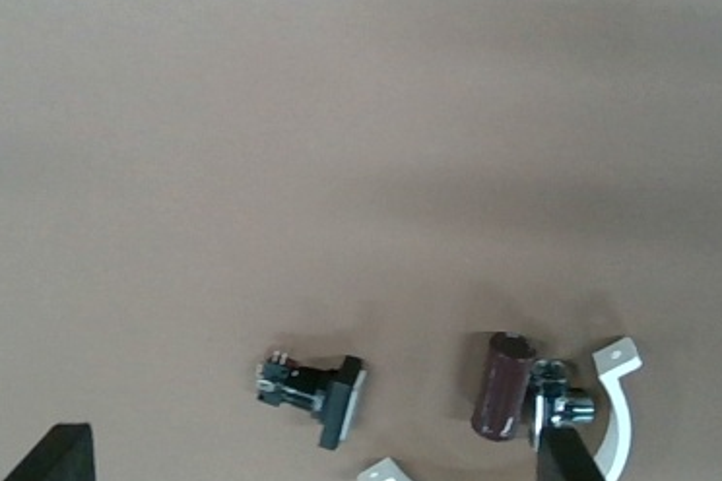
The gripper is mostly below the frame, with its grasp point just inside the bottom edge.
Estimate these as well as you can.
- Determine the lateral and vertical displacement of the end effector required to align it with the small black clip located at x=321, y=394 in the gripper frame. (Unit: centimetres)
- Left 1.6 centimetres, down 9.4 centimetres.
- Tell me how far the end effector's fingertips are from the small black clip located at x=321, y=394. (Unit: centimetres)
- About 30.9 centimetres.
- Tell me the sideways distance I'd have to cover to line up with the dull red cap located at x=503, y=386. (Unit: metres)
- Right 0.094 metres.
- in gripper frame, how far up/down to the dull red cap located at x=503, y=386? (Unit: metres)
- Down 0.084 metres.
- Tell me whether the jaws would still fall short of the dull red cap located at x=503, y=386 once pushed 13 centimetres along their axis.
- Yes.
